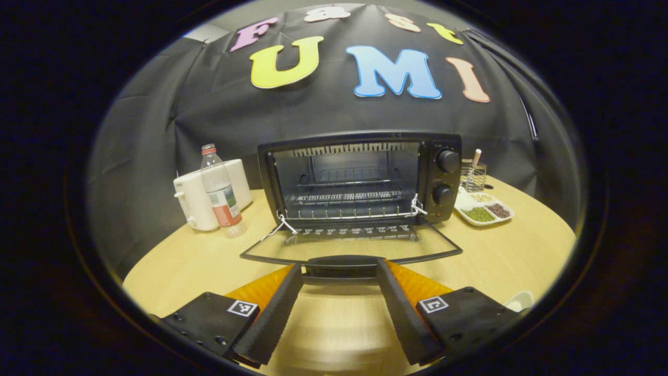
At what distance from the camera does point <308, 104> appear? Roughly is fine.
52 cm
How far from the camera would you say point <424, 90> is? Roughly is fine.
45 cm
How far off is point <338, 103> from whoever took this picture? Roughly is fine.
51 cm
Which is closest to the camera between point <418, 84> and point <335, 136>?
Point <335, 136>
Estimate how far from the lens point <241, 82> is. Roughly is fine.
49 cm
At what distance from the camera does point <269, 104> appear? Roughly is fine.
53 cm
